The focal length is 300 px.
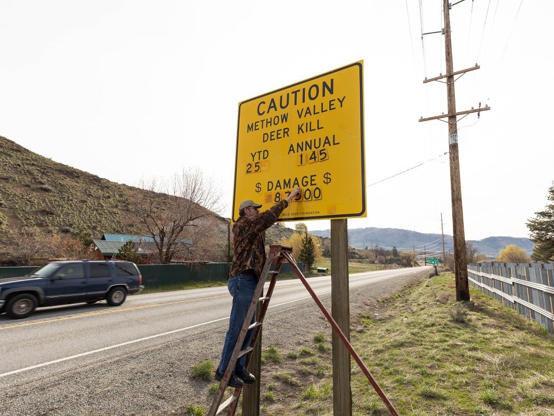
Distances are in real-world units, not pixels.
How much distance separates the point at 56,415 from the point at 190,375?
1914 mm

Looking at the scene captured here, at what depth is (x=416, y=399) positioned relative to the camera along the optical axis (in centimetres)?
389

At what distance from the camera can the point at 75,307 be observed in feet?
37.1

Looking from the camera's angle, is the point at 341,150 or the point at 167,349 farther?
the point at 167,349

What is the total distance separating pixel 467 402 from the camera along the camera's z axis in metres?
3.70

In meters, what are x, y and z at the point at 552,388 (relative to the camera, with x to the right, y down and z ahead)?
(3.48, 2.28, 3.88)

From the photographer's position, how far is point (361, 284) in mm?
25476

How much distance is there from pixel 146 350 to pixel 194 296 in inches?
390

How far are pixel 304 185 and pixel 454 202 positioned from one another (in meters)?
11.2

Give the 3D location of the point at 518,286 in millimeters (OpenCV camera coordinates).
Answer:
(7227, 2336, 9178)

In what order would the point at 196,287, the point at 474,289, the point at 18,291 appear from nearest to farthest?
the point at 18,291 → the point at 474,289 → the point at 196,287

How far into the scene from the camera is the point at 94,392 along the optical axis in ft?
14.2

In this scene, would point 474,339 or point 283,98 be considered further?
point 474,339

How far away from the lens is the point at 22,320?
8923 mm

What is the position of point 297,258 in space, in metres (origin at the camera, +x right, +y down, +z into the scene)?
(3.43, 8.50, 51.70)

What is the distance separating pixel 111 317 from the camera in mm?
9474

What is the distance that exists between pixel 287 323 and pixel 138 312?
5.28 meters

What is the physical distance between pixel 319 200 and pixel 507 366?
441 centimetres

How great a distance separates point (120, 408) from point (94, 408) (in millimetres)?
324

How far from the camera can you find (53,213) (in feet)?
143

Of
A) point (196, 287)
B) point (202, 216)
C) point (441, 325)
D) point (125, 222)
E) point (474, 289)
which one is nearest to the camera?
point (441, 325)

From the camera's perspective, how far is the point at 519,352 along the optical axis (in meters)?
5.36

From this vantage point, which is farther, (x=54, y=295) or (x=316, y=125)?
(x=54, y=295)
